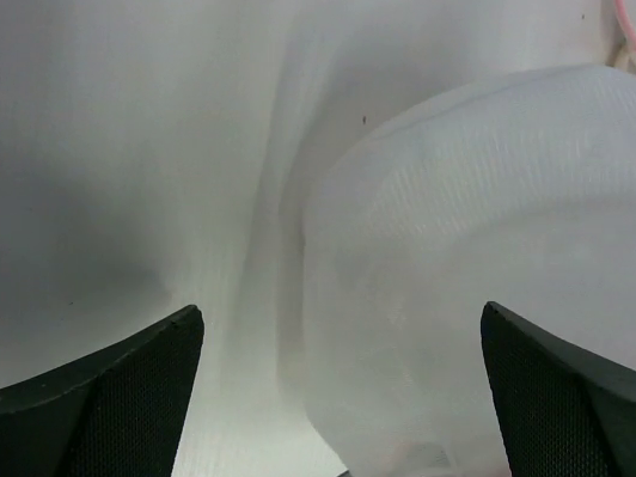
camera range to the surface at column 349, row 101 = 20.5 cm
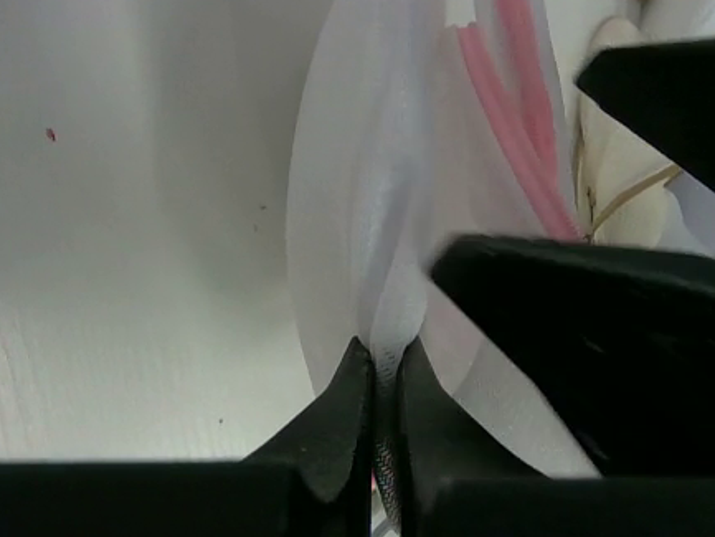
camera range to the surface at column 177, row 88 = 20.9 cm
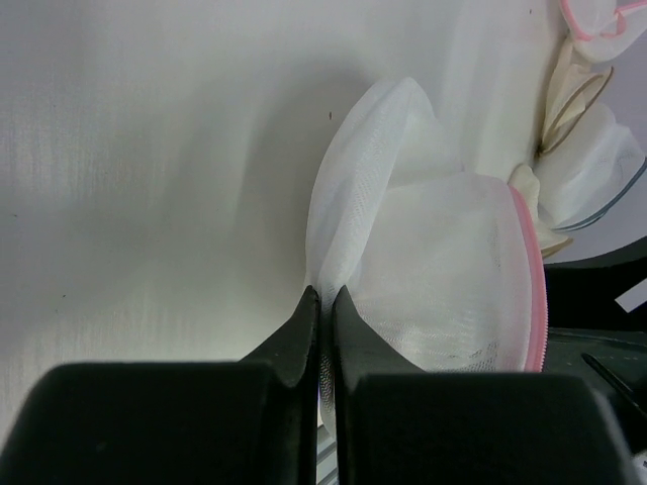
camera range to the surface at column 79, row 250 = 12.3 cm
